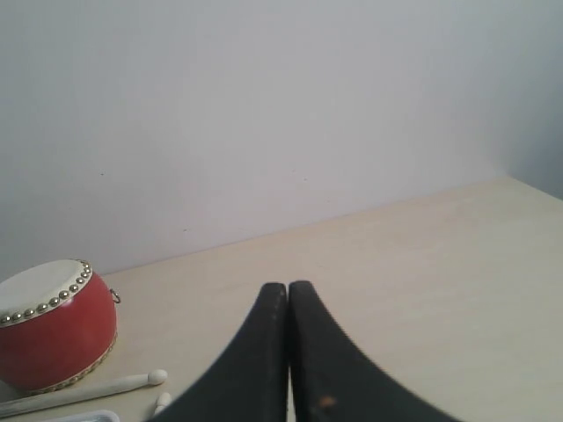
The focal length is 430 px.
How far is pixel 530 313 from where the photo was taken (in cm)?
42.2

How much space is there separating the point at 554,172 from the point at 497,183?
0.105 metres

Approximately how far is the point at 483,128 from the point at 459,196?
110mm

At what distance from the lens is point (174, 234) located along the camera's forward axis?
68.8 cm

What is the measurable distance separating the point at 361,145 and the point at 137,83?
0.333 m

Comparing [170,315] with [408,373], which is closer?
[408,373]

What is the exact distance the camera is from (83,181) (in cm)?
63.4

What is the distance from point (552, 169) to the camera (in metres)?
0.722

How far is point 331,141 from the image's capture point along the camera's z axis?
0.656 meters

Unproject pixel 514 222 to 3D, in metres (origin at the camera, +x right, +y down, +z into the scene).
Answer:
(0.312, 0.038, 0.583)

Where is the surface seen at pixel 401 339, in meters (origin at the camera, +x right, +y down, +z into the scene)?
(0.119, 0.142, 0.427)

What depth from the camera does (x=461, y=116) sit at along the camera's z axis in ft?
2.180

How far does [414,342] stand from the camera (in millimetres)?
419

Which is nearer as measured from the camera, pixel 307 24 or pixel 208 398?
pixel 208 398

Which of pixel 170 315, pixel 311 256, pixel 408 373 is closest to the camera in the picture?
pixel 408 373

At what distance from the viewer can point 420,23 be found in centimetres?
60.1

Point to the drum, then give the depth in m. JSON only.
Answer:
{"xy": [55, 338], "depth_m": 0.447}

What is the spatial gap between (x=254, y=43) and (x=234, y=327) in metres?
0.366
